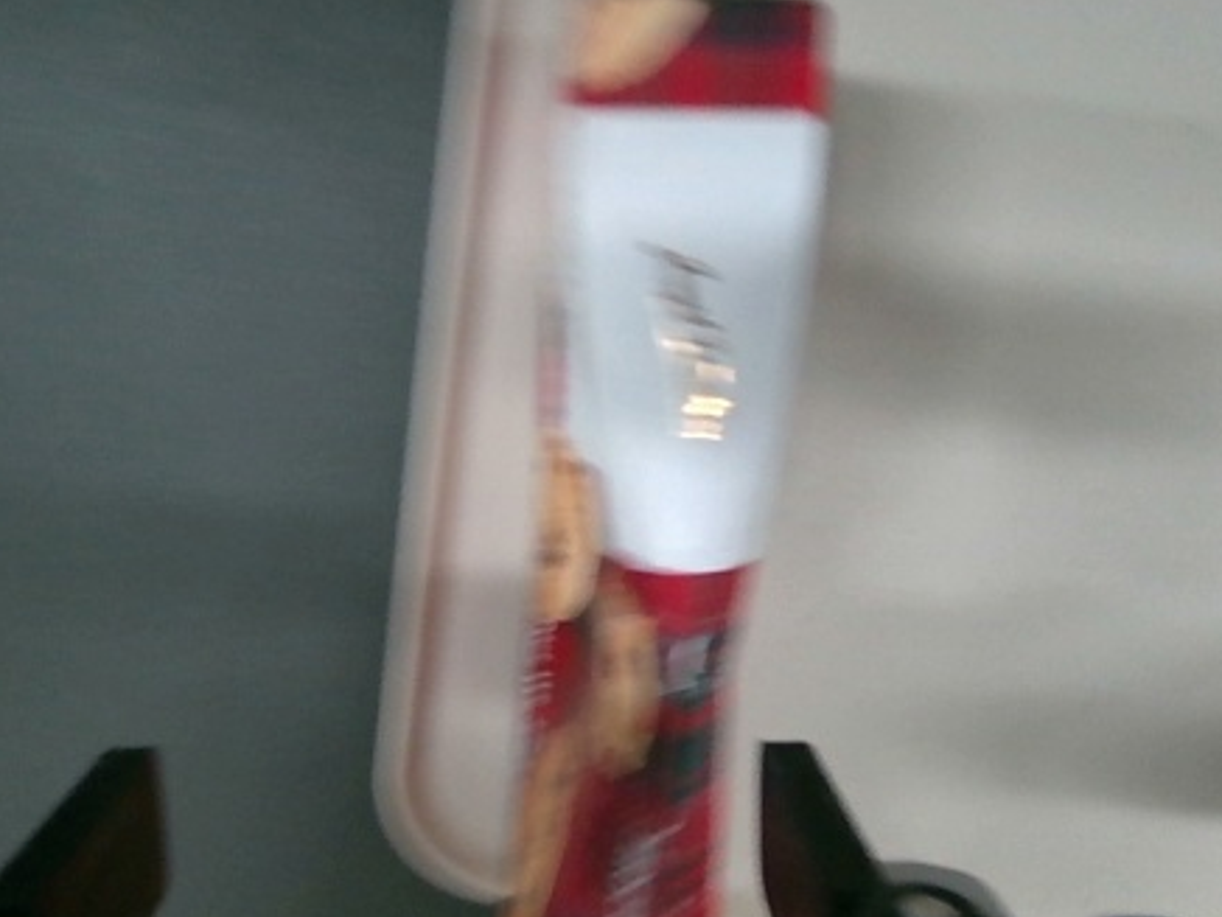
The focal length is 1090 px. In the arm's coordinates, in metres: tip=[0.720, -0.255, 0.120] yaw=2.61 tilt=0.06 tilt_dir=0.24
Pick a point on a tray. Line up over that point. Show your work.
Tray: at (1088, 337)
Going straight down, the gripper lands at: (502, 517)
Gap right in the image ≈ 0.143 m
Gap up in the image ≈ 0.046 m
Image right, in the arm's axes = (cos(yaw), sin(yaw)) = (cos(2.61), sin(2.61)) = (-0.862, 0.507)
Image up, in the arm's axes = (-sin(yaw), cos(yaw)) = (-0.507, -0.862)
Move = gap right * image right + gap up * image up = 0.143 * (-0.862, 0.507) + 0.046 * (-0.507, -0.862) = (-0.147, 0.033) m
Target = tip + move = (0.720, -0.255) + (-0.147, 0.033) = (0.573, -0.222) m
Distance to move = sqrt((-0.147)^2 + 0.033^2) = 0.151 m
Lined up already (within 0.02 m)? 0.151 >= 0.02, so no
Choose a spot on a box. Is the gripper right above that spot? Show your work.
Box: at (671, 562)
Going straight down, the gripper lands at: (502, 517)
Gap right in the image ≈ 0.034 m
Gap up in the image ≈ 0.028 m (measured parallel to the ground, though from here the point appears below the landing spot)
Image right, in the arm's axes = (cos(yaw), sin(yaw)) = (cos(2.61), sin(2.61)) = (-0.862, 0.507)
Image up, in the arm's axes = (-sin(yaw), cos(yaw)) = (-0.507, -0.862)
Move = gap right * image right + gap up * image up = 0.034 * (-0.862, 0.507) + 0.028 * (-0.507, -0.862) = (-0.044, -0.007) m
Target = tip + move = (0.720, -0.255) + (-0.044, -0.007) = (0.676, -0.262) m
Distance to move = sqrt((-0.044)^2 + (-0.007)^2) = 0.045 m
Lined up (within 0.02 m)? 0.045 >= 0.02, so no
